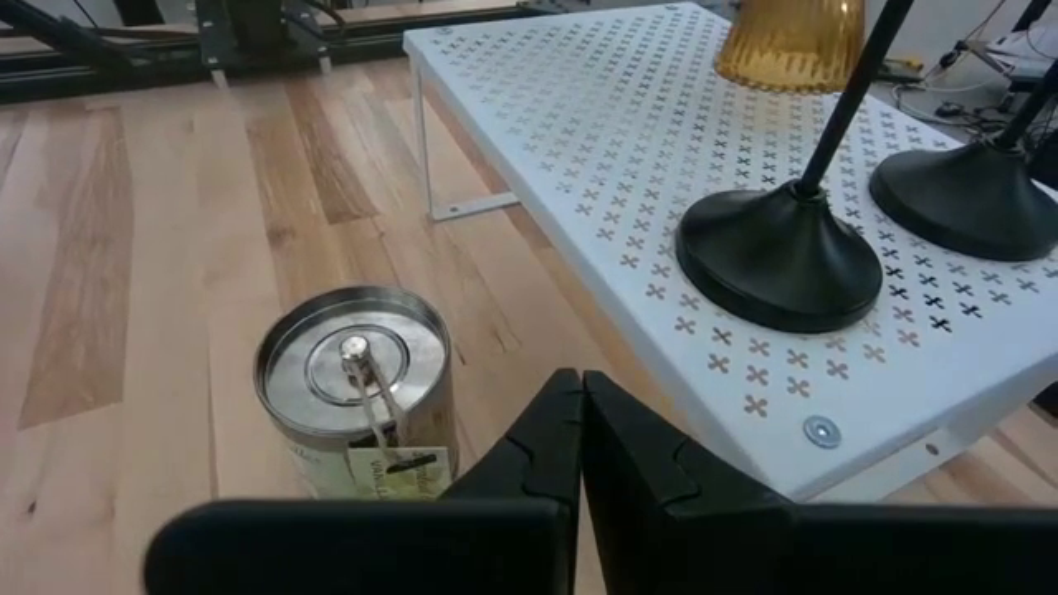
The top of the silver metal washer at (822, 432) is one hundred thirty-seven millimetres above the work surface.
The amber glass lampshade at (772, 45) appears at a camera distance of two hundred thirty-seven millimetres.
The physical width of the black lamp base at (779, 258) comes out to forty-three millimetres.
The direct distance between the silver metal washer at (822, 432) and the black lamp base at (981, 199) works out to one hundred thirty-one millimetres.
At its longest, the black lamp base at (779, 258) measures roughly sixty-five millimetres.
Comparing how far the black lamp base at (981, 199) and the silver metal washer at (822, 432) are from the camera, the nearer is the silver metal washer.
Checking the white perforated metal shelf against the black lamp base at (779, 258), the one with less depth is the black lamp base.
